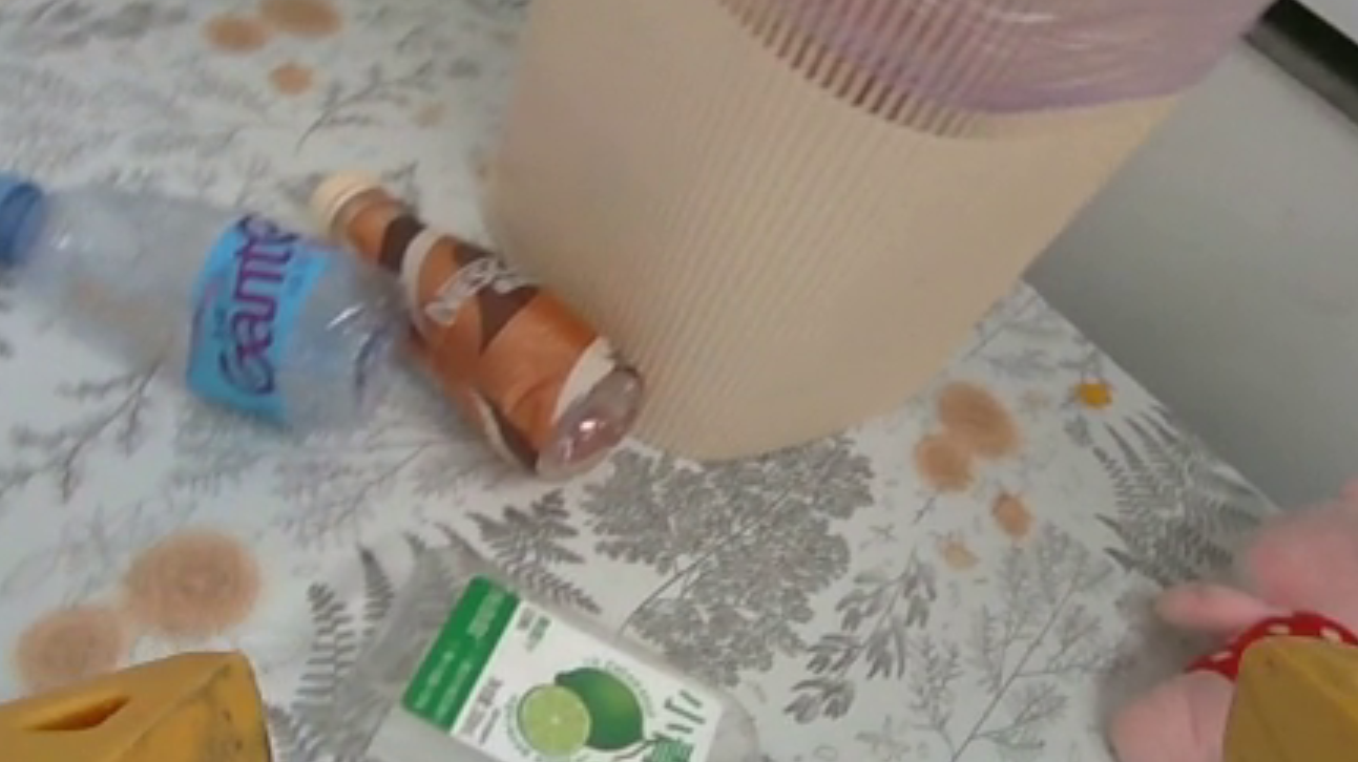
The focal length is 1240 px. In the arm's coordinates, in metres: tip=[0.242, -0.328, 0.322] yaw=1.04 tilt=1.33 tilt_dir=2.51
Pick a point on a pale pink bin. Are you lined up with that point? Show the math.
Pale pink bin: at (893, 26)
Where the gripper would land if it went straight down: below the picture
Error right in the picture ≈ 0.080 m
Error up in the picture ≈ 0.275 m
Picture right, in the arm's axes = (cos(yaw), sin(yaw)) = (cos(1.04), sin(1.04)) = (0.506, 0.862)
Picture up, in the arm's axes = (-sin(yaw), cos(yaw)) = (-0.862, 0.506)
Move = error right × picture right + error up × picture up = 0.080 × (0.506, 0.862) + 0.275 × (-0.862, 0.506) = (-0.197, 0.208) m
Goal = tip + move = (0.242, -0.328) + (-0.197, 0.208) = (0.045, -0.120) m
Distance to move = √((-0.197)² + 0.208²) = 0.286 m
Lined up (within 0.02 m)? 0.286 ≥ 0.02, so no
